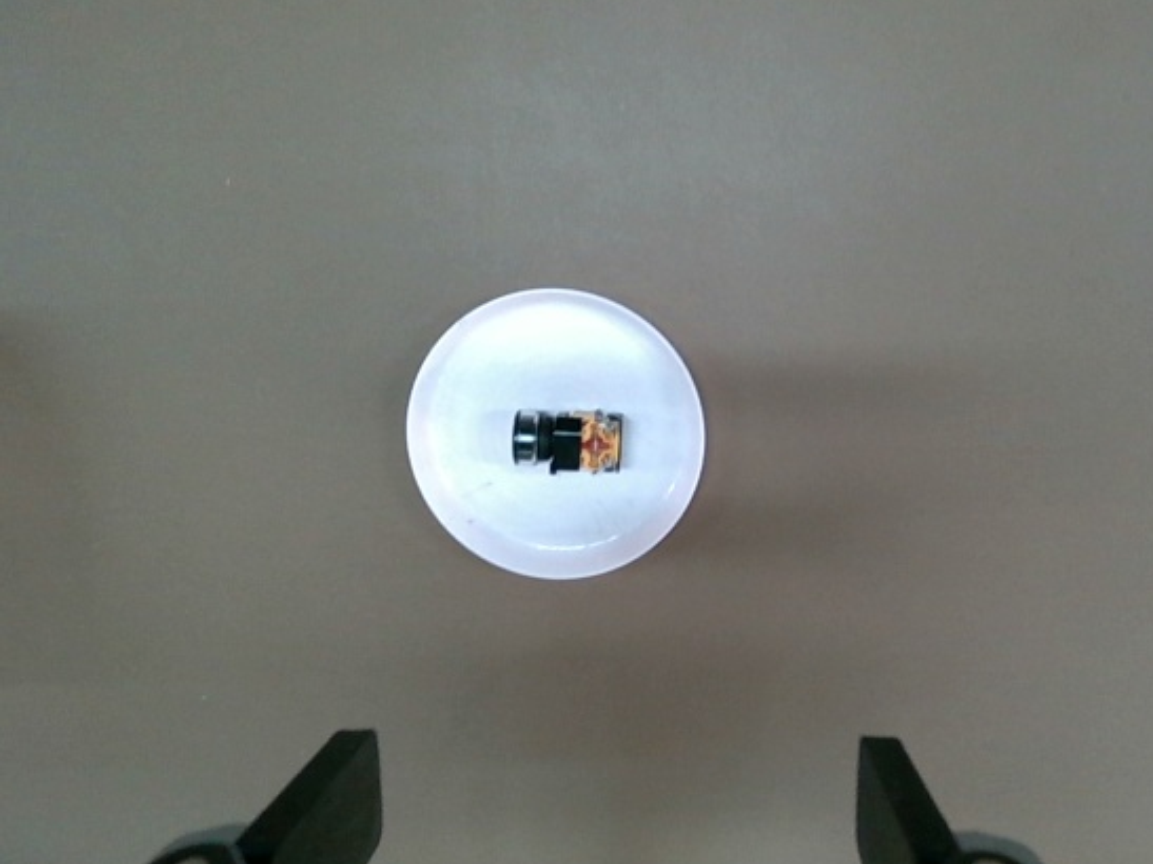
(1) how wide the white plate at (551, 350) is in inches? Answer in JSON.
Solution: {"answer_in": 7.3}
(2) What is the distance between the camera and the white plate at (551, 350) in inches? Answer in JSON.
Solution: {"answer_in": 20.0}
